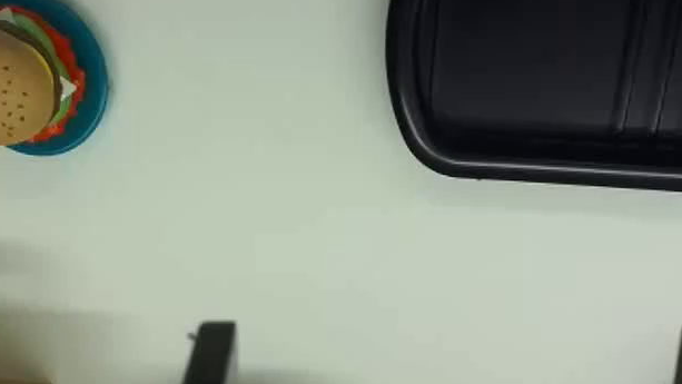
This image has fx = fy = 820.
(1) From where this photo was taken, how far away is the small teal plate, in millimetres? Answer in JSON.
Solution: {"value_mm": 488}
(2) How far does the camera sit from the black tray at column 525, row 32, in millimetres? Answer in JSON.
Solution: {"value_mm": 456}
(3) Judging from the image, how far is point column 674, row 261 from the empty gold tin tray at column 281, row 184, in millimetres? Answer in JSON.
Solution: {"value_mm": null}
